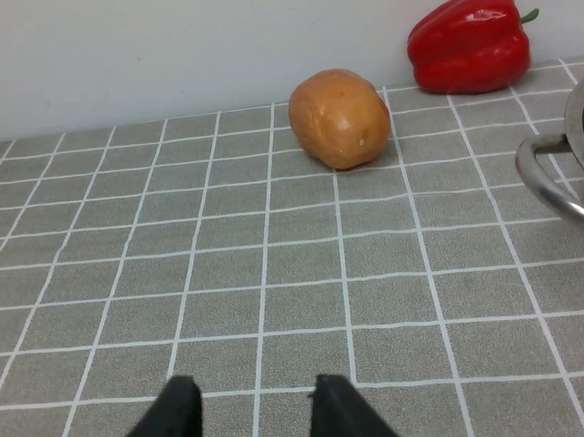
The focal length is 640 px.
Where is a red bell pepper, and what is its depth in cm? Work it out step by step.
Position in the image: (468, 41)
Opposite edges: (407, 47), (529, 47)
Span in pixels = 529 − 407 = 122 px
True span ≈ 8.5 cm
Depth = focal length × true span ÷ span in pixels = 640 × 8.5 ÷ 122 = 44.6 cm
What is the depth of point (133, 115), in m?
0.555
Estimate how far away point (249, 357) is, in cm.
32.1
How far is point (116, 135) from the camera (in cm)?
53.6
